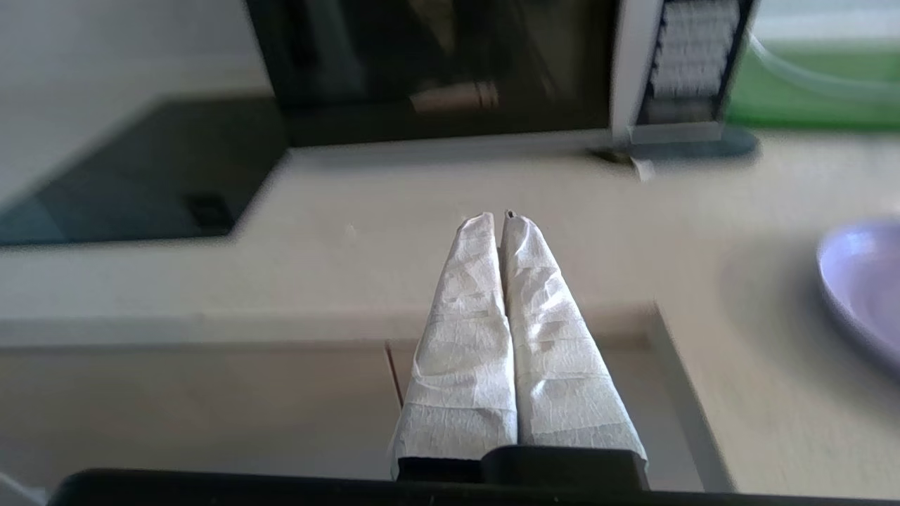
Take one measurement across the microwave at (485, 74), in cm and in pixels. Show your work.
Real size ≈ 47.6 cm
Opposite edges: (268, 74), (732, 74)
Apparent size = 732 − 268 = 464 px
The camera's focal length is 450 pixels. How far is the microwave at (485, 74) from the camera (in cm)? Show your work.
Depth = focal length × real size / apparent size = 450 × 47.6 / 464 = 46.2 cm
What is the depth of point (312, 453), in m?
0.53
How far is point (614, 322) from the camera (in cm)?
35.5
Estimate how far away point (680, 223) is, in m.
0.43
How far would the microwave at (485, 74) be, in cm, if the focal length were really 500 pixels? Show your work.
Depth = focal length × real size / apparent size = 500 × 47.6 / 464 = 51.3 cm
